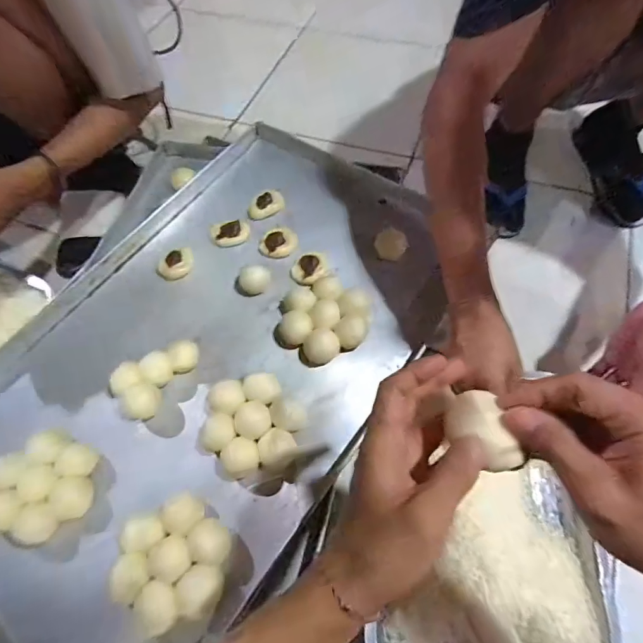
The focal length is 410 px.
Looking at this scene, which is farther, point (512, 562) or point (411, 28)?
point (411, 28)

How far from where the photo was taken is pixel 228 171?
2.284 ft

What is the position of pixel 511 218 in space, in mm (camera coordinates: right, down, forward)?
(323, -175, 700)

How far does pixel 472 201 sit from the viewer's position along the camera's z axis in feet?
1.452

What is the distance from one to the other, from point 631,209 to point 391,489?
75.0cm

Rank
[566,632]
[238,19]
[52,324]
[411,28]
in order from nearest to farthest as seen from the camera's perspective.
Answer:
1. [566,632]
2. [52,324]
3. [411,28]
4. [238,19]

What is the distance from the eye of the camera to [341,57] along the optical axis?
1.025 m

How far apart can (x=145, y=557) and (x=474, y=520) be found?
34.0 centimetres

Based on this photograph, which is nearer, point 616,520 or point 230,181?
point 616,520

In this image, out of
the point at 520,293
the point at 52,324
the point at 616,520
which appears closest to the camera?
the point at 616,520

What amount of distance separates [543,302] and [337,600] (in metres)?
0.582

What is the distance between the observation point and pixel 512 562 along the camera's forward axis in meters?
0.423

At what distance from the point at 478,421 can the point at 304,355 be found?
293 millimetres

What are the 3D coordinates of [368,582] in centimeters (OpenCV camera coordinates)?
(2.6, 14.1, 22.2)

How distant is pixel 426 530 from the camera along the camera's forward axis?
8.76 inches

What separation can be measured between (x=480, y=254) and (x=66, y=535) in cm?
54.1

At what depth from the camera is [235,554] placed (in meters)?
0.427

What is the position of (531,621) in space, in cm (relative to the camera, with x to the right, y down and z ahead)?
(20.7, 29.6, 40.4)

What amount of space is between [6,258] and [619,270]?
100.7cm

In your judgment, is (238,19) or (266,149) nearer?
(266,149)

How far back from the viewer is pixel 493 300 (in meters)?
0.442

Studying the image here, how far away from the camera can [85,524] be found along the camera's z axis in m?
0.455

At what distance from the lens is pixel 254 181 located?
0.703 metres
